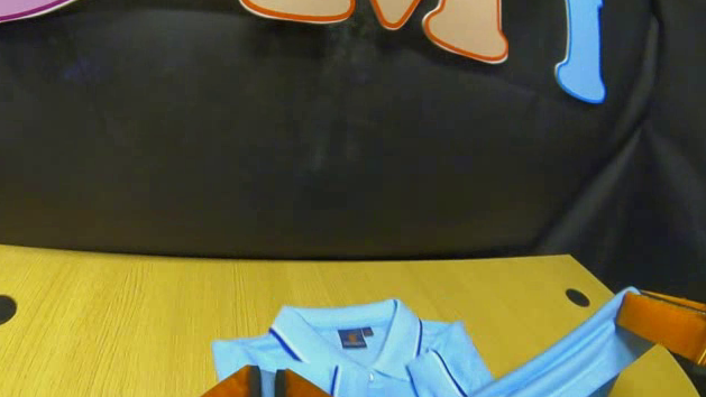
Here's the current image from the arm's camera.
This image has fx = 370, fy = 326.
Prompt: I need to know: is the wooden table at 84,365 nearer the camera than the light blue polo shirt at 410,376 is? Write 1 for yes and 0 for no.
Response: 1

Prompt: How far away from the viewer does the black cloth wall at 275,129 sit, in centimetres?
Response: 34.4 centimetres

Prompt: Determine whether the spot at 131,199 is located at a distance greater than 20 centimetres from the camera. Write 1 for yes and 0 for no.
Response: 1

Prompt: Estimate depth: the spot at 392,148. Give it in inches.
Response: 15.9 inches

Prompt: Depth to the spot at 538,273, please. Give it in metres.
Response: 0.554 metres

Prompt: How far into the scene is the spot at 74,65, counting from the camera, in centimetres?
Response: 23.4 centimetres

